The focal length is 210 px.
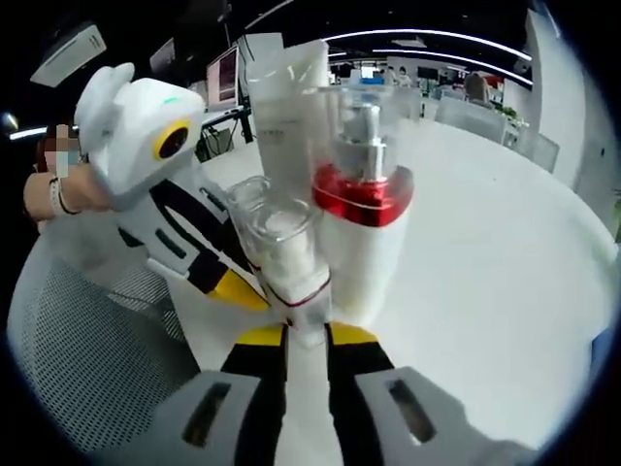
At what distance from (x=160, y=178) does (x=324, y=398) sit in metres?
0.193

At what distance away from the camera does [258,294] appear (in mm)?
148

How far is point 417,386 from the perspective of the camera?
0.042 metres

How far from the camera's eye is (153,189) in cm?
11.1

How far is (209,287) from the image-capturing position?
12.1cm

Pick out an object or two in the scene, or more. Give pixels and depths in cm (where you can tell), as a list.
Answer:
- mesh chair (87, 359)
- small clear-capped bottle (288, 255)
- red-collared pump bottle (359, 209): 6.9 cm
- white tube (283, 97): 7.9 cm

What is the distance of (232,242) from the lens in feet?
0.508

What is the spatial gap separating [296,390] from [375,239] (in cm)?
12.8

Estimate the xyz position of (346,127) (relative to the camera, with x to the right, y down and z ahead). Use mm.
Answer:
(13, -36, 64)

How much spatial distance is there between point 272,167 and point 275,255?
0.176 ft

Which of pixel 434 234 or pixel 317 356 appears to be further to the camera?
pixel 434 234

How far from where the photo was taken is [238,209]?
8.9 centimetres

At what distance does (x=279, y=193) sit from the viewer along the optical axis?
96mm

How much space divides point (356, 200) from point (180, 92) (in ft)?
0.361

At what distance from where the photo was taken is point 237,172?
1.443ft

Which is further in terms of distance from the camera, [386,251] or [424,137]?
[424,137]

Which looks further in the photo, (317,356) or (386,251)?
(317,356)

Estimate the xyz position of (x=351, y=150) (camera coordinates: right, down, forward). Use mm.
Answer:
(15, -28, 66)
